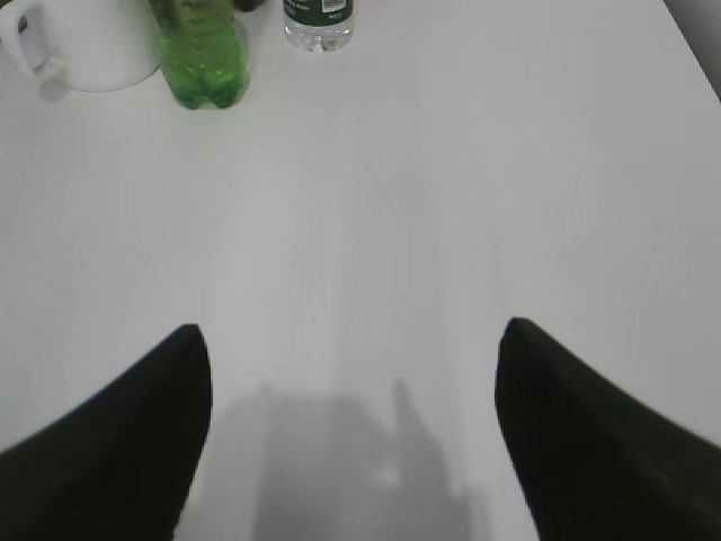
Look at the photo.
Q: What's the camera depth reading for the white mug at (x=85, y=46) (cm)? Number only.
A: 37.2
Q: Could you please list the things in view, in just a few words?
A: White mug, green bottle, clear bottle, gripper fingers, white table
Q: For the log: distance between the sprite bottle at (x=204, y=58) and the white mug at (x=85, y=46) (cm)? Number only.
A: 8.2
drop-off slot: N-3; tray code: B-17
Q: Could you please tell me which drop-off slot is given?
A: The drop-off slot given is N-3.
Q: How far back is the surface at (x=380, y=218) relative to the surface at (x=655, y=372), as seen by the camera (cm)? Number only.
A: 5.3
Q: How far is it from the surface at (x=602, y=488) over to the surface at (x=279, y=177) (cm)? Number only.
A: 31.2
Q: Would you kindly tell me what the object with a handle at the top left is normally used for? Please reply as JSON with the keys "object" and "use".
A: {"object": "white mug", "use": "holding drinks such as coffee or tea"}
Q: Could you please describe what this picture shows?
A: The picture shows a mostly empty, glossy white surface with a few drink-related items partly visible along the top edge and two dark gripper fingers at the bottom.
